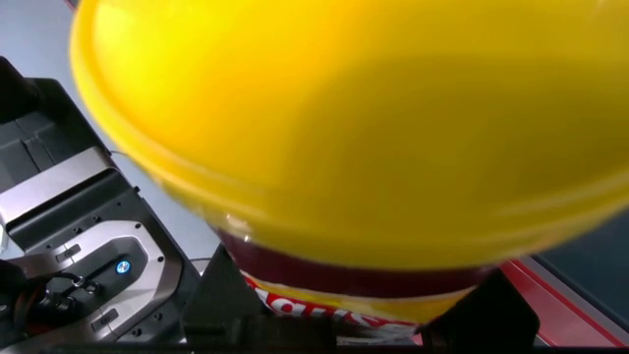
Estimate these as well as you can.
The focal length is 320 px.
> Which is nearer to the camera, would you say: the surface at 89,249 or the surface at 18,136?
The surface at 89,249
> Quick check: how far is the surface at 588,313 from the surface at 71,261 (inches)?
Approx. 20.1 inches
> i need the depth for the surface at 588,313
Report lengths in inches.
Approx. 7.9 inches
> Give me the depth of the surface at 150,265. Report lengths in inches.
Approx. 15.8 inches
